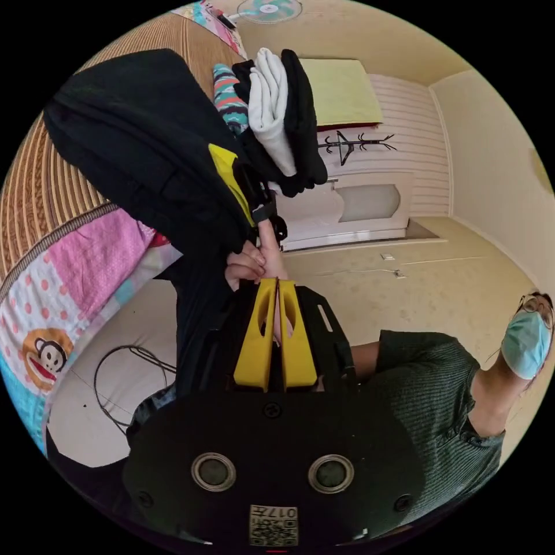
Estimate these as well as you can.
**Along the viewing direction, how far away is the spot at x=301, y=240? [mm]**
2692 millimeters

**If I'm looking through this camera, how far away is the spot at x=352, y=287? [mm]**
1194 millimeters

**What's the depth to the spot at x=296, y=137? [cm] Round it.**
30 centimeters

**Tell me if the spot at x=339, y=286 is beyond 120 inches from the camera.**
No

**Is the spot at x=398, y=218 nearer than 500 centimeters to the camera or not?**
Yes

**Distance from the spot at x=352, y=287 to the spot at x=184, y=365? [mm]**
1197 millimeters

